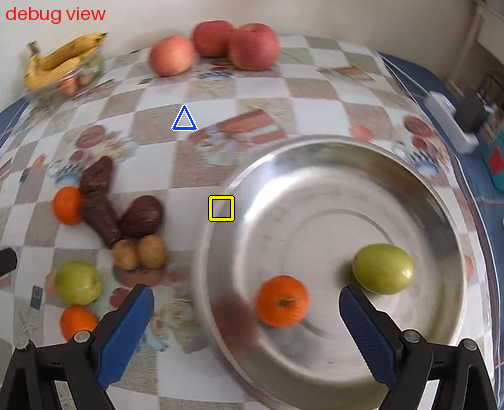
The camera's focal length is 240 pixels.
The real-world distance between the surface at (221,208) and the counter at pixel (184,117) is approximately 15 centimeters.
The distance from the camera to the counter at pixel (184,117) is 26 centimeters.
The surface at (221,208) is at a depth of 17 centimeters.
